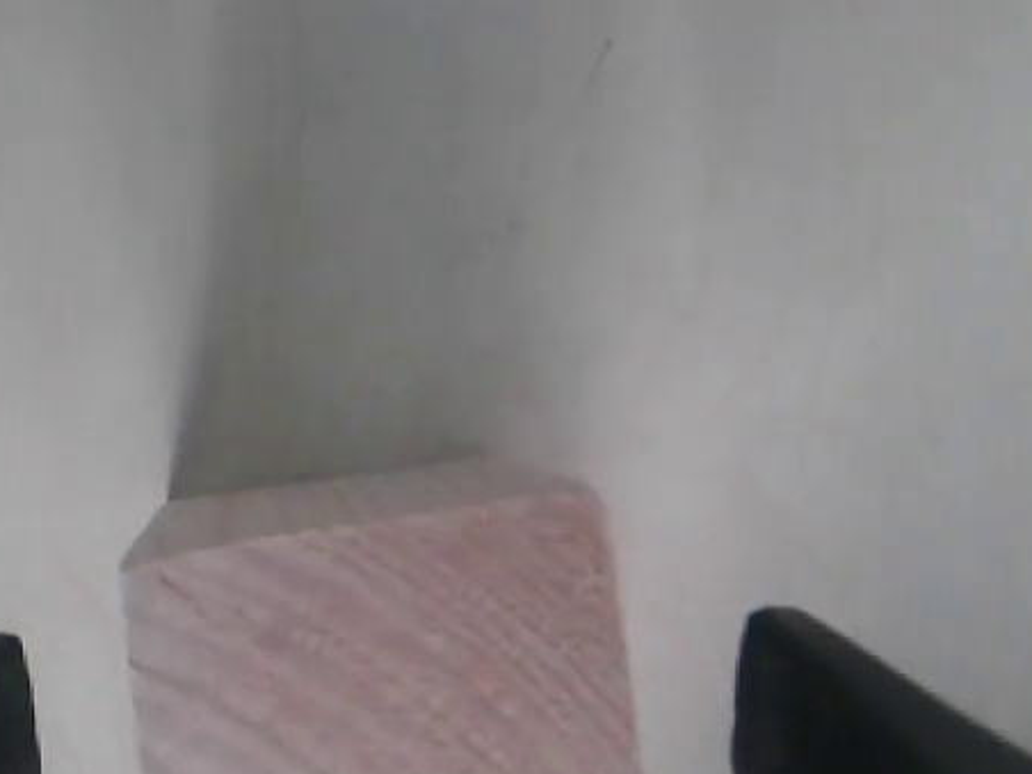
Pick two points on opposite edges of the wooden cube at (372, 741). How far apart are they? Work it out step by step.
Real span ≈ 4.7 cm
Opposite edges: (143, 765), (633, 714)
Span in the image = sqrt((633 - 143)^2 + (765 - 714)^2) = 493 px
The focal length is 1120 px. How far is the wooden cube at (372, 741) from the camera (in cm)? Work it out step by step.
Depth = focal length * real span / span in the image = 1120 * 4.7 / 493 = 10.7 cm
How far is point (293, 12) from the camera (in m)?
0.157
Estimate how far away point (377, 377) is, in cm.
15.8
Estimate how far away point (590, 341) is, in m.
0.160
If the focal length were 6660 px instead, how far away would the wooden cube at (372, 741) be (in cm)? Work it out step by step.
Depth = focal length * real span / span in the image = 6660 * 4.7 / 493 = 63.5 cm
